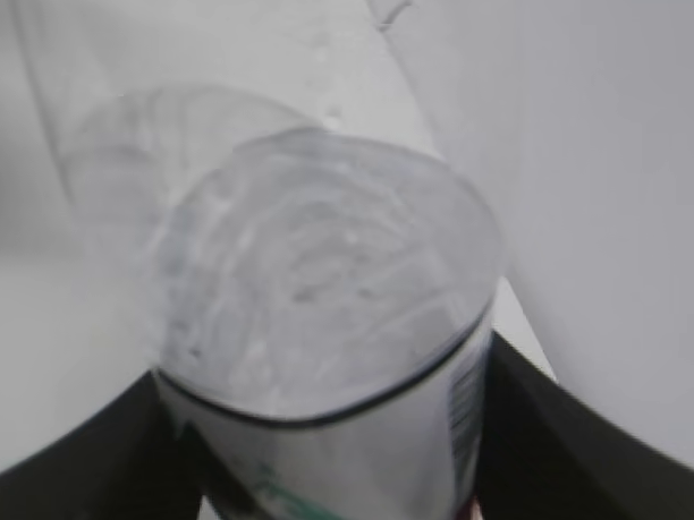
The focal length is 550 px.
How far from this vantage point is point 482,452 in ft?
0.332

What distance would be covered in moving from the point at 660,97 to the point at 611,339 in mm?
161

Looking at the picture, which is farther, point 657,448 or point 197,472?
point 657,448

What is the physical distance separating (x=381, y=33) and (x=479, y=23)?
9.9 centimetres

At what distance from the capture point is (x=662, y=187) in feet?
1.171

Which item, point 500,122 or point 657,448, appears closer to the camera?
point 657,448

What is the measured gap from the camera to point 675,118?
13.75 inches

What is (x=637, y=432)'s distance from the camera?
1.231 feet

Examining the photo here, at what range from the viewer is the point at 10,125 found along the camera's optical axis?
0.696ft

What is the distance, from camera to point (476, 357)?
0.102m

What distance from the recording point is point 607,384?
1.269ft

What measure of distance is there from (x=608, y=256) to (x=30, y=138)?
346 mm

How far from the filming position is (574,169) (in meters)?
0.393

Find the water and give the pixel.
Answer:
[320,282]

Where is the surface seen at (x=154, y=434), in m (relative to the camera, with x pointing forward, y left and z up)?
(0.079, 0.027, -0.024)

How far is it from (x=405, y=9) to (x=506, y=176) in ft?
0.581

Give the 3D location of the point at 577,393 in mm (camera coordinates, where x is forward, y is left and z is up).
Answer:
(401, -163, -94)

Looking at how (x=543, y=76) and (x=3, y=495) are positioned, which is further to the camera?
(x=543, y=76)
